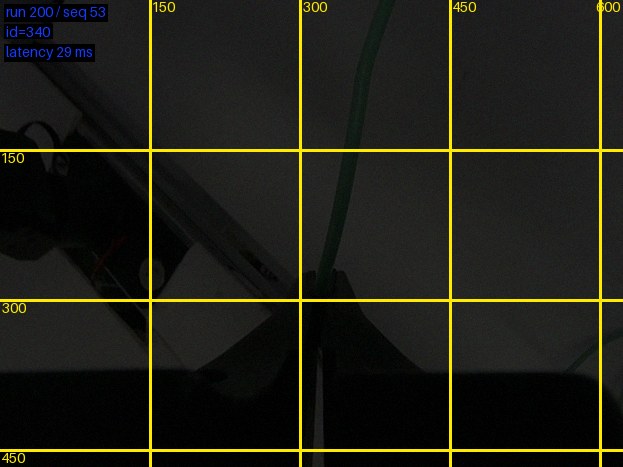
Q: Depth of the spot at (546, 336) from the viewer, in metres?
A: 0.284 m
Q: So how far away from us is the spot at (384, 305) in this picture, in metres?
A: 0.336 m
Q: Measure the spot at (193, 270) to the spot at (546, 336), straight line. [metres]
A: 0.275 m
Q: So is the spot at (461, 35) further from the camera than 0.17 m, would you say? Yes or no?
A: Yes
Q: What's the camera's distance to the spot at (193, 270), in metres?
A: 0.418 m
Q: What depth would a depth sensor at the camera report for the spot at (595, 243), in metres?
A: 0.272 m
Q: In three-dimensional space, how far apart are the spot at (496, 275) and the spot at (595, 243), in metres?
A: 0.060 m
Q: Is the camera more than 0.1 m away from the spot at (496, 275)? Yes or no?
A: Yes
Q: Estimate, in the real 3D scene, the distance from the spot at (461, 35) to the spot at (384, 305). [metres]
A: 0.190 m
